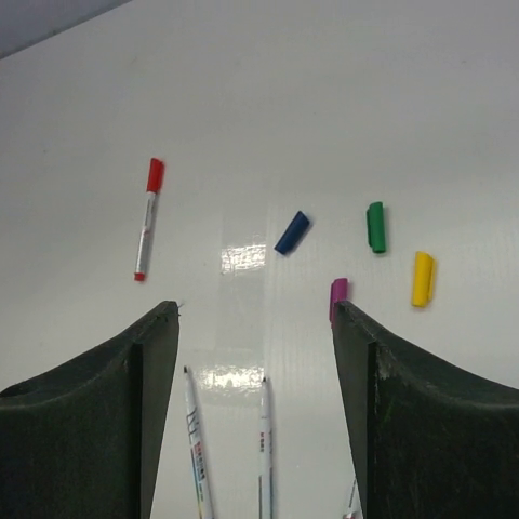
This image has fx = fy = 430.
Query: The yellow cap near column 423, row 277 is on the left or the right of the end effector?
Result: Right
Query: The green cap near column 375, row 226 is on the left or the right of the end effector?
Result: Right
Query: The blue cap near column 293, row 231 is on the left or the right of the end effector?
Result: Right
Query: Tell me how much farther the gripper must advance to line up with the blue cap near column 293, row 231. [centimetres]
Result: 17.9cm
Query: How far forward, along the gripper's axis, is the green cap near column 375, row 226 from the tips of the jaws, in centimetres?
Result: 16.0cm
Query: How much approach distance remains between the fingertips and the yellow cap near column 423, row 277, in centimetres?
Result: 11.1cm
